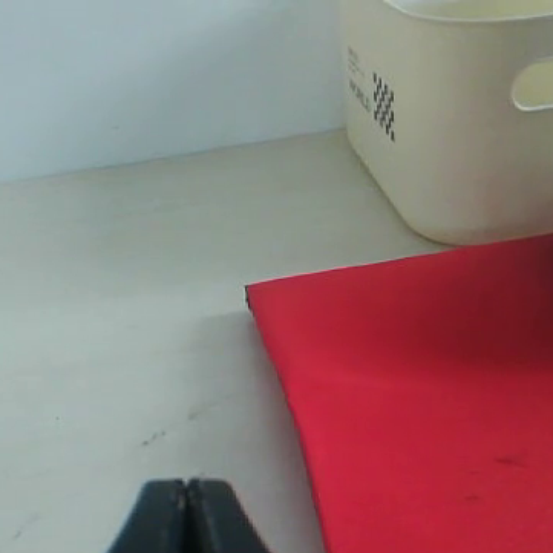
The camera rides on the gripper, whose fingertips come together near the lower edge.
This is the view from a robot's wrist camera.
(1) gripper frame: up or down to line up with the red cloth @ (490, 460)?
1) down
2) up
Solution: 1
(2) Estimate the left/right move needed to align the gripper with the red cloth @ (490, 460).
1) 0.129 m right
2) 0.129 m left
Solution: 1
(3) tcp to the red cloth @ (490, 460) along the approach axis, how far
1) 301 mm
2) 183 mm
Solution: 2
